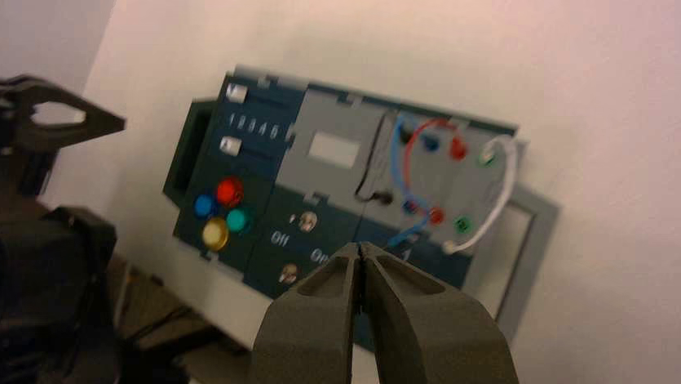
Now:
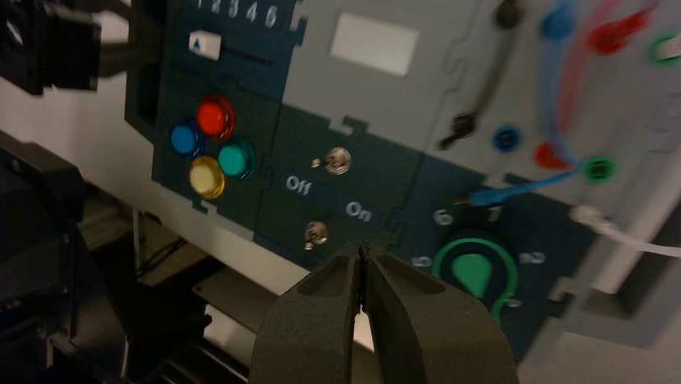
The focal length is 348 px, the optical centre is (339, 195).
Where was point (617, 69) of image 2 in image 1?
[464, 168]
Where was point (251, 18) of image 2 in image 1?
[262, 132]
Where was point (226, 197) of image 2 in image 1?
[227, 248]
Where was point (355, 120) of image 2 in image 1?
[321, 194]
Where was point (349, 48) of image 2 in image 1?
[319, 152]
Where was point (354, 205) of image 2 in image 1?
[317, 251]
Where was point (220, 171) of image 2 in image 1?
[226, 228]
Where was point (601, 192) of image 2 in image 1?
[465, 239]
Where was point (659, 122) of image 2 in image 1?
[488, 197]
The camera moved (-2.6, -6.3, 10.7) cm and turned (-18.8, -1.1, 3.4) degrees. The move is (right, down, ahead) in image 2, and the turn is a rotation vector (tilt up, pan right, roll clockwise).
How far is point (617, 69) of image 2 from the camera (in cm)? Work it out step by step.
Match in image 1: (464, 168)
Lens distortion: small
With the camera's turn undone = (464, 168) rotated by (18.8, 1.1, -3.4) degrees = (478, 36)
Disparity in x = 478 - 617 = -139 px
Pixels from centre = 478 - 339 = 139 px
Depth = (focal length * move right - pixels from centre * move ahead) / disparity = (348 * (-2.6) - 139 * 10.7) / (-139) = (-904.8 - 1487.3) / (-139) = -2392.1 / (-139) = 17.2 cm
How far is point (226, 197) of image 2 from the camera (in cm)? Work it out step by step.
Match in image 1: (227, 248)
Lens distortion: small
With the camera's turn undone = (227, 248) rotated by (18.8, 1.1, -3.4) degrees = (234, 139)
Disparity in y = 139 - 197 = -58 px
Pixels from centre = 139 - 195 = -56 px
Depth = (focal length * move down - pixels from centre * move ahead) / disparity = (348 * (-6.3) - (-56) * 10.7) / (-58) = (-2192.4 - (-599.2)) / (-58) = -1593.2 / (-58) = 27.5 cm
